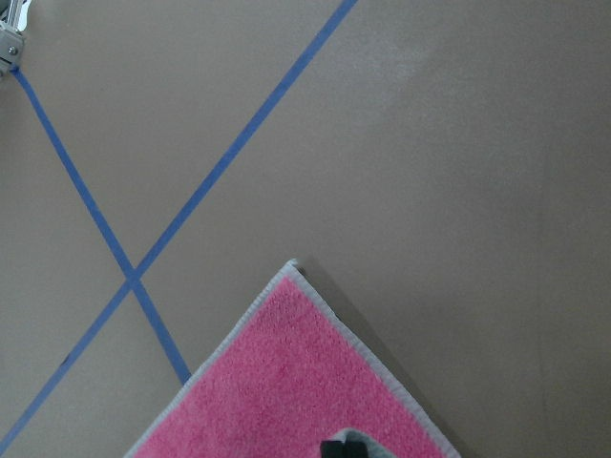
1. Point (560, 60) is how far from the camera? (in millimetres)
I'd estimate 219 millimetres.
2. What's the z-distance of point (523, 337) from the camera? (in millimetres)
Roughly 201 millimetres.
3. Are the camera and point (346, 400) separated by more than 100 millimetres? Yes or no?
yes
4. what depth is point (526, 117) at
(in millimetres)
About 222 millimetres from the camera.
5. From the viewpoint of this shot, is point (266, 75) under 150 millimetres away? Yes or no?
no
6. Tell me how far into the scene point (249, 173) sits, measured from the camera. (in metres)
0.307 metres.
